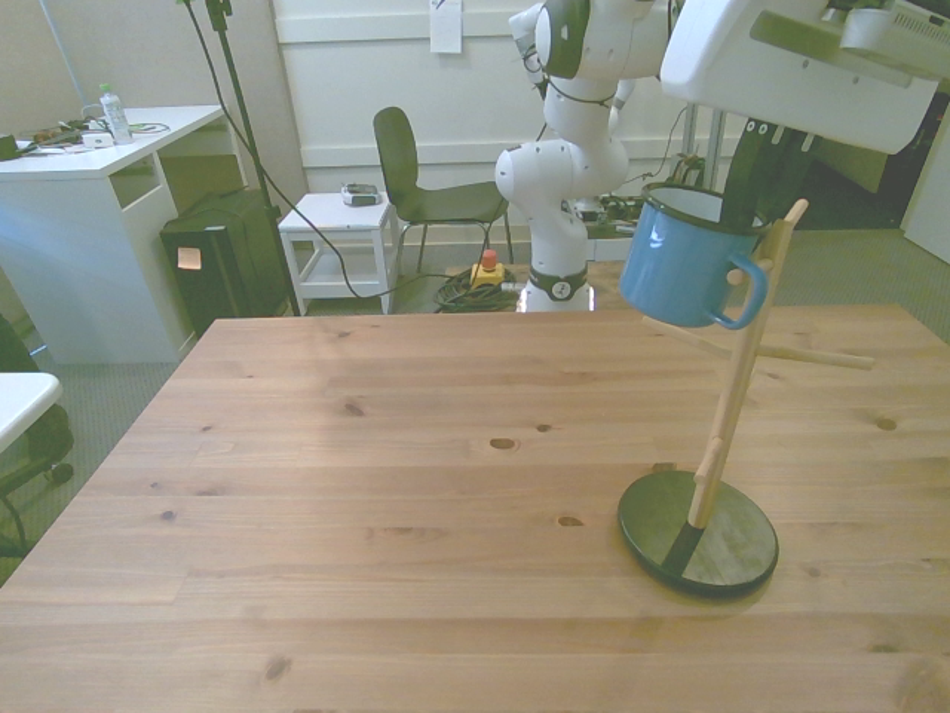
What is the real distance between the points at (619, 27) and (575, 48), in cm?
5.9
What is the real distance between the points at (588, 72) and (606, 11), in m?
0.073
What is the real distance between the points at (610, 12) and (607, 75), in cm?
7.8
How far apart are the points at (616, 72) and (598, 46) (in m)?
0.048
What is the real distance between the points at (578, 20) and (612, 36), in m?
0.050
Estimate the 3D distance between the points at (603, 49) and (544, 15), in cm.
8.7
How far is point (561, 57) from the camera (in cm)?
73.5
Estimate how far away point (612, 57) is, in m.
0.739
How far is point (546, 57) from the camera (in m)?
0.746
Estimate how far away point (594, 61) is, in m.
0.743
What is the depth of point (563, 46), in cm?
72.5
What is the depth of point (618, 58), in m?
0.741
